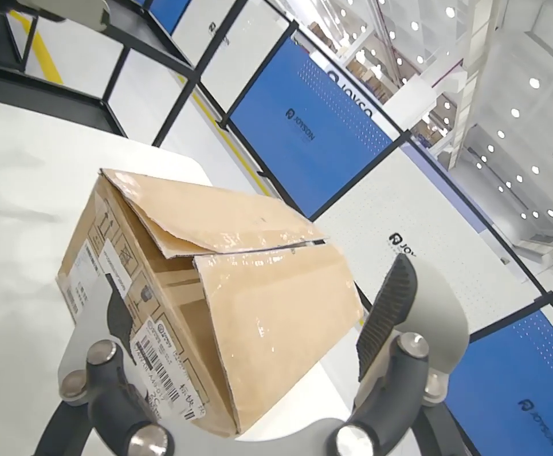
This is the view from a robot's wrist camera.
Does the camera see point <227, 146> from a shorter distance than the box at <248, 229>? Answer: No
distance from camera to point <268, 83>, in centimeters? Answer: Somewhere near 280.8 centimeters.
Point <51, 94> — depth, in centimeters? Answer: Somewhere near 83.0 centimeters.
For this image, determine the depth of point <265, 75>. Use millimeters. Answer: It's about 2813 millimeters away.
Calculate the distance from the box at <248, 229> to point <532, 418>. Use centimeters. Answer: roughly 263.0 centimeters
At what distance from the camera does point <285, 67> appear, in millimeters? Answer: Its depth is about 2718 millimeters.
